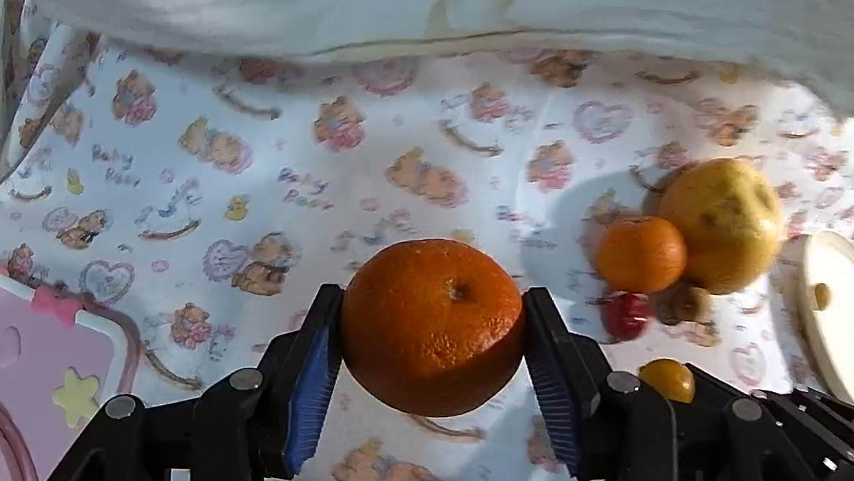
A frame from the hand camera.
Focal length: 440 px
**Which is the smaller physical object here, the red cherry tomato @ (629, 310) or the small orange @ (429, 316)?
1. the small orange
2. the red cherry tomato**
2

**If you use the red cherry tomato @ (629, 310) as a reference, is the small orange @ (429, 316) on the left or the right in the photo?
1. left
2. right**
1

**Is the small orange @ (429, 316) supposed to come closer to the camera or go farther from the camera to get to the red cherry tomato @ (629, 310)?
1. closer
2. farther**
2

